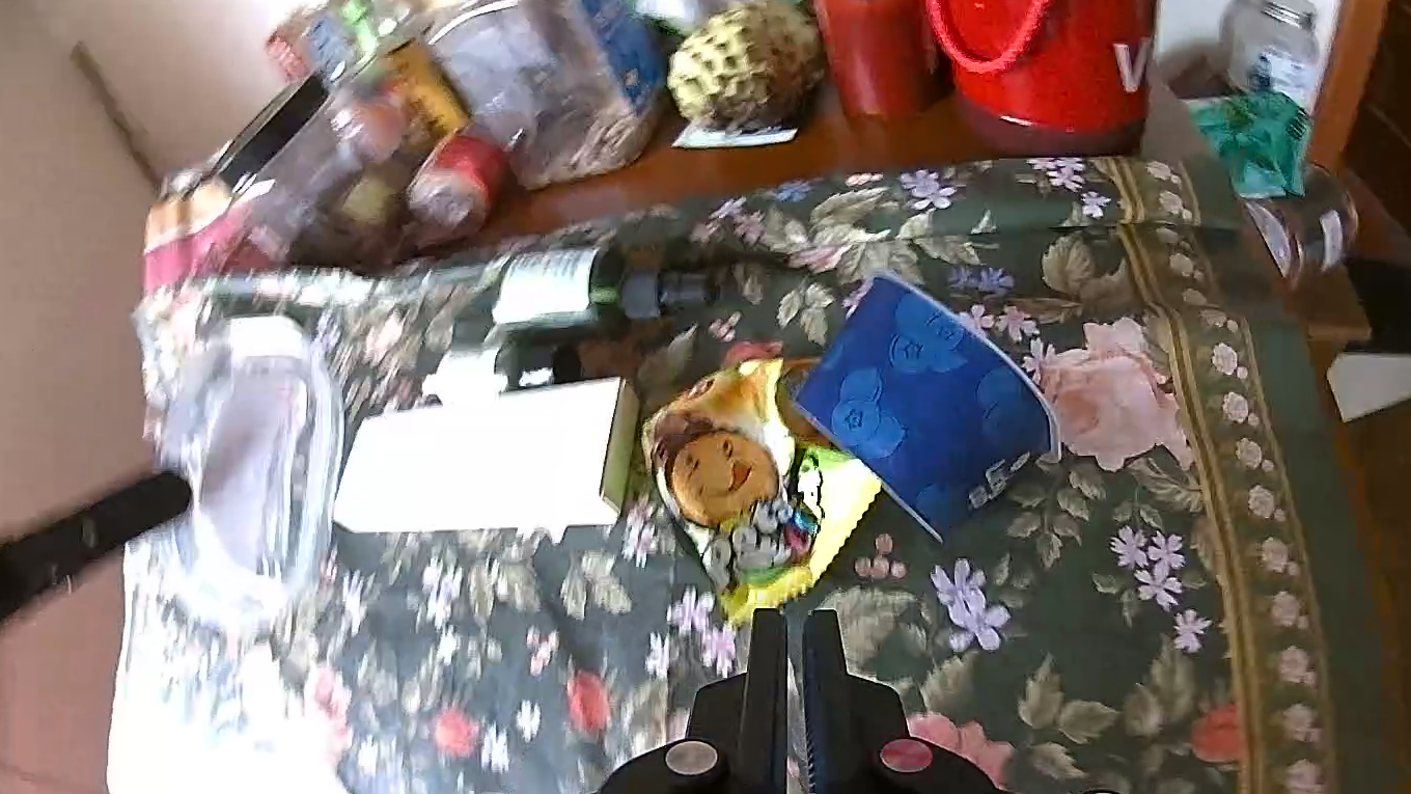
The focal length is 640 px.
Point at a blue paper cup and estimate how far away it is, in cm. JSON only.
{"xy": [912, 392], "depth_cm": 15.1}
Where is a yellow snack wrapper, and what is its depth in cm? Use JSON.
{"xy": [768, 504], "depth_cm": 19.2}
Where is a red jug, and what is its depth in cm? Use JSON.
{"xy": [1061, 60], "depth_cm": 20.1}
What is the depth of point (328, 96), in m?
0.254
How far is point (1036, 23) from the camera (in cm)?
18.4
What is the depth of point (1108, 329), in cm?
20.6
